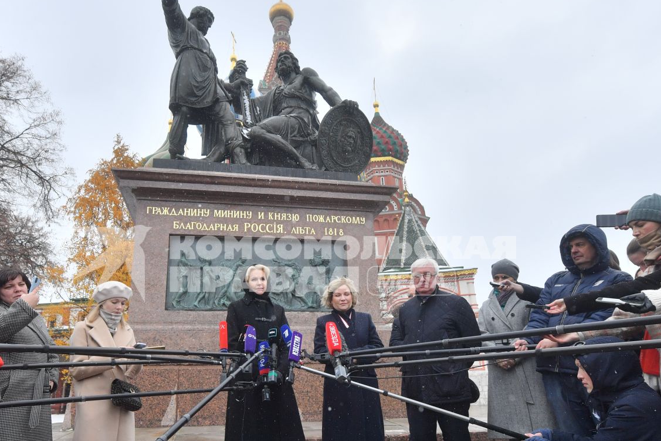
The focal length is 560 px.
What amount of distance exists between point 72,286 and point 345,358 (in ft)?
78.8

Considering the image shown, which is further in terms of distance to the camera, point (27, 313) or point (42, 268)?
point (42, 268)

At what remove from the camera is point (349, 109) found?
11112 mm

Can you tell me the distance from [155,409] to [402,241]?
22568 millimetres

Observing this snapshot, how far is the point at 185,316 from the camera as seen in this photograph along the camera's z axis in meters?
8.73

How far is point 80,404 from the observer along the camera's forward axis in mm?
3875

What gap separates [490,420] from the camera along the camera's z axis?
5.21 meters

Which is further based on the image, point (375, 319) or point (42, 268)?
point (42, 268)

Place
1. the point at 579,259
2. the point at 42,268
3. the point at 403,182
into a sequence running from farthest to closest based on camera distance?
the point at 403,182, the point at 42,268, the point at 579,259

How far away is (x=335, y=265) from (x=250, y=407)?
562 cm

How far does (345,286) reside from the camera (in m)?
4.86

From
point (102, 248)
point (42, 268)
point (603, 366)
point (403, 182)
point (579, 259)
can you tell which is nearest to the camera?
point (603, 366)

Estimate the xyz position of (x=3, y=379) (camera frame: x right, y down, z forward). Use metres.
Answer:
(-2.32, 1.12, 3.73)

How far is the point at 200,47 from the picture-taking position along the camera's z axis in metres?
10.6

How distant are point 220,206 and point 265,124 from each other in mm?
2163

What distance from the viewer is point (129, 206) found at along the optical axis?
989 centimetres

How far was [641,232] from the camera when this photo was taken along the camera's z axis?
3.86 metres

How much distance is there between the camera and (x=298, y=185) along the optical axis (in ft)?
32.2

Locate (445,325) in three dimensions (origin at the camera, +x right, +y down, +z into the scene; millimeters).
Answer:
(902, 838, 4446)

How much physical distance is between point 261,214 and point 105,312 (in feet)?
18.1

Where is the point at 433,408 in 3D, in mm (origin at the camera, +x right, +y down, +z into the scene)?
(522, 963, 2825)

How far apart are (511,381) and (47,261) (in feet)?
56.0

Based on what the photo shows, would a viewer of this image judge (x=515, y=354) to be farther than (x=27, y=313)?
No
